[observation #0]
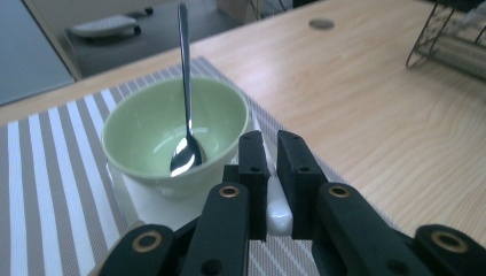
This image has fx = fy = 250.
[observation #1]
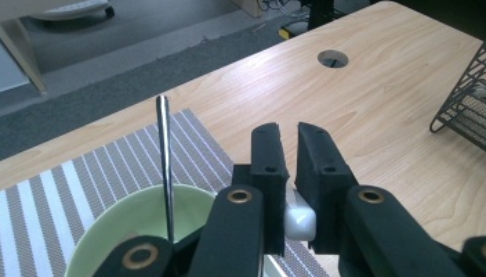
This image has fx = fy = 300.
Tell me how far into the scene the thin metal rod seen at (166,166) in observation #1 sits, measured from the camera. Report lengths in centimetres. 24.8
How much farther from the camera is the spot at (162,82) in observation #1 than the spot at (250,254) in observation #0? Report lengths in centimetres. 118.6
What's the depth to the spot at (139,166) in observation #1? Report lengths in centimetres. 34.9
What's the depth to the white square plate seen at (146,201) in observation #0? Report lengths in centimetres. 22.9
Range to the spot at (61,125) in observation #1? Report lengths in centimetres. 121.7
